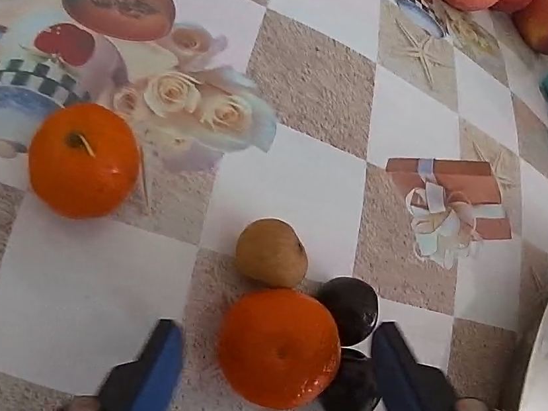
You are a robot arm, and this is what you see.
**Question:** Any idea how wide the orange at column 279, row 341 is, in metres?
**Answer:** 0.039

